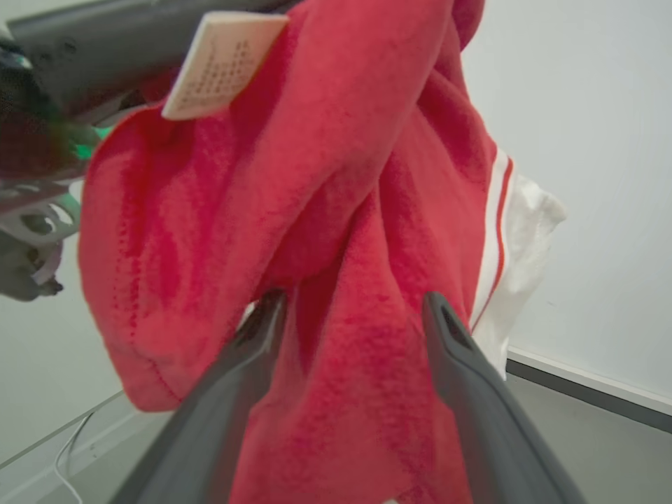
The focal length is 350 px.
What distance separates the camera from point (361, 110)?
8.2 centimetres

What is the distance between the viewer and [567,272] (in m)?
0.560

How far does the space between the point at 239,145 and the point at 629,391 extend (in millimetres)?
751

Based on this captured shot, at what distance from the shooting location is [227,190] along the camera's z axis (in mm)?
97

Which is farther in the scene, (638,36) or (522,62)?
(522,62)

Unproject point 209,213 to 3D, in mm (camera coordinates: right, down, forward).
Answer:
(-35, -11, 99)

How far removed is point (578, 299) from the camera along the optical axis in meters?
0.563

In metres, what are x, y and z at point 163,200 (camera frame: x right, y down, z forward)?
(-0.048, -0.014, 0.099)

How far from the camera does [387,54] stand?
0.260ft

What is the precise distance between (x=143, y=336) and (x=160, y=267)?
0.020m

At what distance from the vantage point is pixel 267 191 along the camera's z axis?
0.278 feet

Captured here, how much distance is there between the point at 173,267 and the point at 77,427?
75.1cm

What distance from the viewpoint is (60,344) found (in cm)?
56.2

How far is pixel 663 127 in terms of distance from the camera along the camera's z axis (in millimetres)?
410

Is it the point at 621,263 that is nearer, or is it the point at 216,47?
the point at 216,47

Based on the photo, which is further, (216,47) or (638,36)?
(638,36)

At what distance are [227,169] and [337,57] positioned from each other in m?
0.041

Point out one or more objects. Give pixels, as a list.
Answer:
- white striped hem (493, 231)
